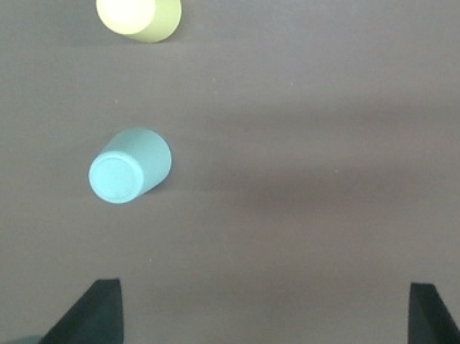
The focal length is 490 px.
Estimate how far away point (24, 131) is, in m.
0.572
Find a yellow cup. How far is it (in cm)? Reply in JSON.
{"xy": [139, 6], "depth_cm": 46.5}
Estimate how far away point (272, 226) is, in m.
0.598
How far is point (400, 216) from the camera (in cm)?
59.9
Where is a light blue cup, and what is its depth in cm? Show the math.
Position in the image: (132, 164)
Edge pixels: (111, 140), (146, 191)
Span in pixels = √((146 - 111)² + (191 - 140)²) = 62 px
True span ≈ 6.8 cm
Depth = focal length · true span / span in pixels = 490 · 6.8 / 62 = 53.7 cm
